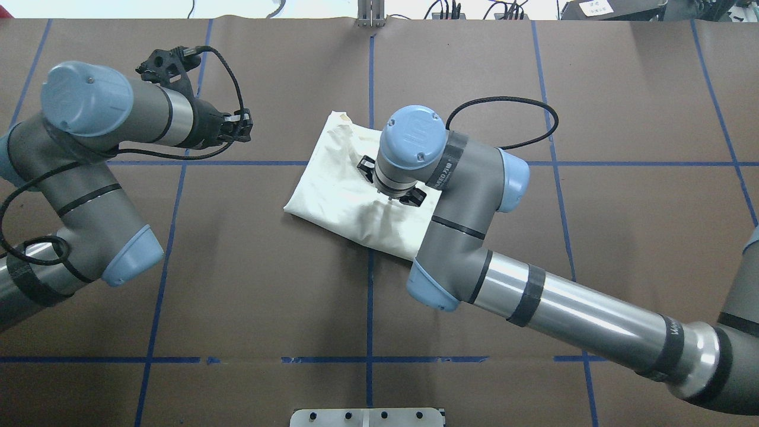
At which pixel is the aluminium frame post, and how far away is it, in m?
(370, 13), 0.991 m
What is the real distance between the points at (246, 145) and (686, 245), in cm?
94.0
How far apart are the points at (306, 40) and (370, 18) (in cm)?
16.6
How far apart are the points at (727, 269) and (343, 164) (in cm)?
80.2
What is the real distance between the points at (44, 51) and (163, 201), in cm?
52.4
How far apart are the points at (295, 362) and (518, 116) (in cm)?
70.6
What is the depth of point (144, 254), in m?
0.51
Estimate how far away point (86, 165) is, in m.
0.48
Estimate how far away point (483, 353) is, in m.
0.76
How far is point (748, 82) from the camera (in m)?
0.98
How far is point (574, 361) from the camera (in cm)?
76.0
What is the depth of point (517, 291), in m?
0.50
